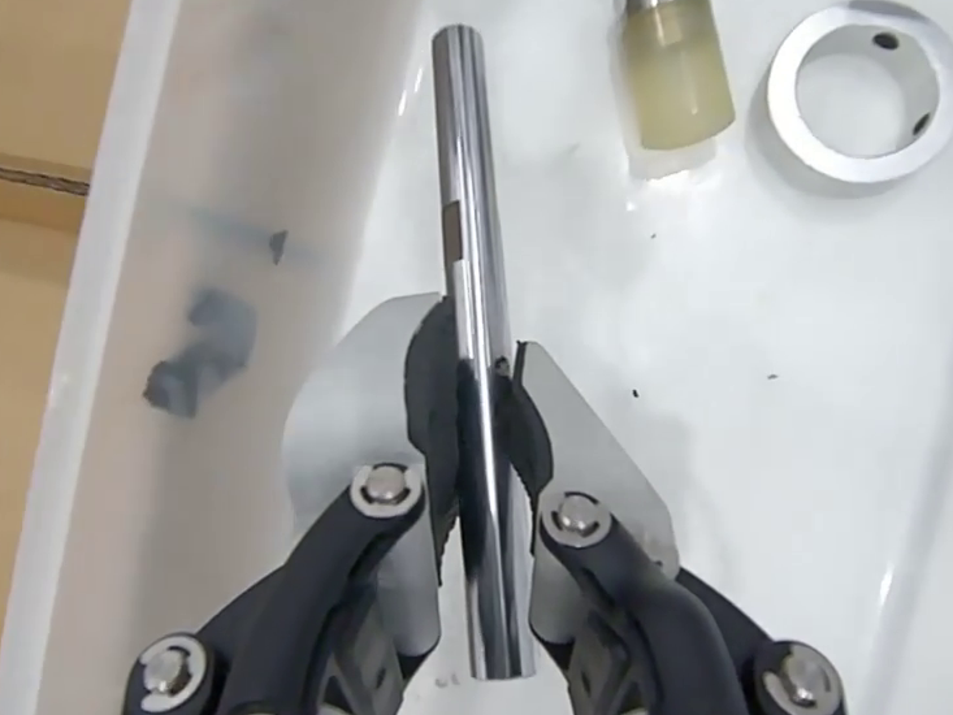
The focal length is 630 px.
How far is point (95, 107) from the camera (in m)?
0.210
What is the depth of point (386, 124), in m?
0.193
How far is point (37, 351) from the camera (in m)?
0.211
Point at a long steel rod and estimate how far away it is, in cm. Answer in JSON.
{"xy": [492, 499], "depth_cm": 12.3}
